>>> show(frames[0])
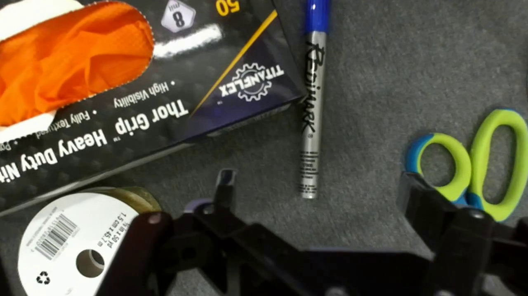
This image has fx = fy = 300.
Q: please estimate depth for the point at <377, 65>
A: About 22.1 centimetres
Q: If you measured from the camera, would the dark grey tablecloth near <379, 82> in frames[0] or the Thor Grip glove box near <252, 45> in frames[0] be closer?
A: The Thor Grip glove box
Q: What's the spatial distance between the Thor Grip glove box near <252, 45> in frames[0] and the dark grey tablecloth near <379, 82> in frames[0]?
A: About 10.9 centimetres
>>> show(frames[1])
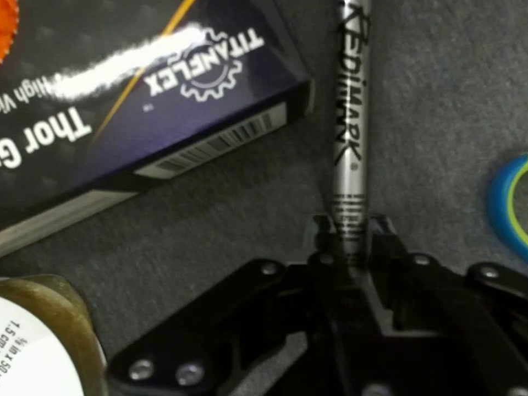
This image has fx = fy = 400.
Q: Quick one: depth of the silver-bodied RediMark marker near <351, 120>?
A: About 15.6 centimetres
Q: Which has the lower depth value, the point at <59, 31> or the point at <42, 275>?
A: The point at <59, 31>
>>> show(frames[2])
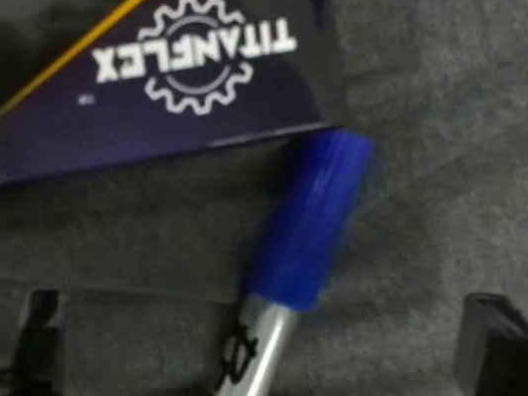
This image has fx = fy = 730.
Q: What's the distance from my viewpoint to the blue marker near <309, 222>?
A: About 18.7 centimetres
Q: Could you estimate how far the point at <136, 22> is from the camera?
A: About 13.0 centimetres
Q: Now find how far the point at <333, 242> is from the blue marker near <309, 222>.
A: About 0.9 centimetres
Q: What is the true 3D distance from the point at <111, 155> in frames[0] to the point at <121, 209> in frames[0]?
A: About 5.6 centimetres
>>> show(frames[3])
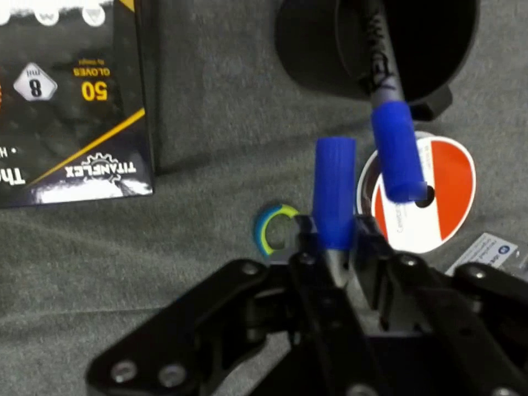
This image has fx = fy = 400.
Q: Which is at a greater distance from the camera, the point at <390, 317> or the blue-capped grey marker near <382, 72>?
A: The blue-capped grey marker near <382, 72>
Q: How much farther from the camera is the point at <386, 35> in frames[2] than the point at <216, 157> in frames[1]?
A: 3.7 centimetres
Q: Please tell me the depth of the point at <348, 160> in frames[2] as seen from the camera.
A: About 18.8 centimetres
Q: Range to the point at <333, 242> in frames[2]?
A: About 19.2 centimetres
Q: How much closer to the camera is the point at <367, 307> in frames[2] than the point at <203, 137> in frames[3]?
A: 8.2 centimetres
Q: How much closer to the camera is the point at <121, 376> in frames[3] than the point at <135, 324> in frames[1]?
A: 10.2 centimetres
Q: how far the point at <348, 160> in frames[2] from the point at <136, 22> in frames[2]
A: About 7.5 centimetres
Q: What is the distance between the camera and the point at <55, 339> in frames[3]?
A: About 30.6 centimetres
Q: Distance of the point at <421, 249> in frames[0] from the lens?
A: About 22.8 centimetres
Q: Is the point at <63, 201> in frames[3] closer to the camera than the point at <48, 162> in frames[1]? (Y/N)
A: N
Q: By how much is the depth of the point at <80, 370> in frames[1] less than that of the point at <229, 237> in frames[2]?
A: 2.9 centimetres
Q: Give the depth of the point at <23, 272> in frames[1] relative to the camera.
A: About 18.3 centimetres
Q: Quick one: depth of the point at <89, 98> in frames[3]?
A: About 20.9 centimetres
